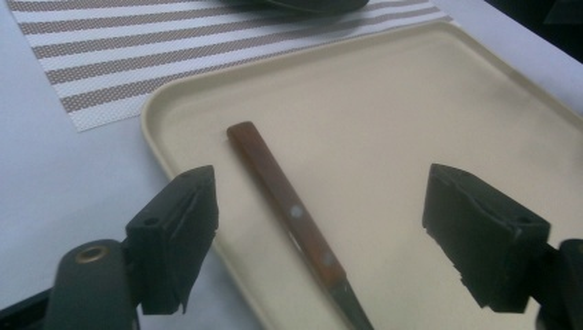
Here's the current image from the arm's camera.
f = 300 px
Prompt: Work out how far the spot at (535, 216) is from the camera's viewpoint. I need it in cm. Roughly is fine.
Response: 6cm

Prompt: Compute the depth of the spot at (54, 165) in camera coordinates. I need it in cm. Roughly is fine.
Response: 14cm

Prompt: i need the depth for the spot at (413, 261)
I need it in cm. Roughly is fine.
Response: 16cm

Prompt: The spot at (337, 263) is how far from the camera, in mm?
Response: 144mm

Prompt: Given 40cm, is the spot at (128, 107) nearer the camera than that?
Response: yep

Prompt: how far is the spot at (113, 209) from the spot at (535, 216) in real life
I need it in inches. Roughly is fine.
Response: 6in

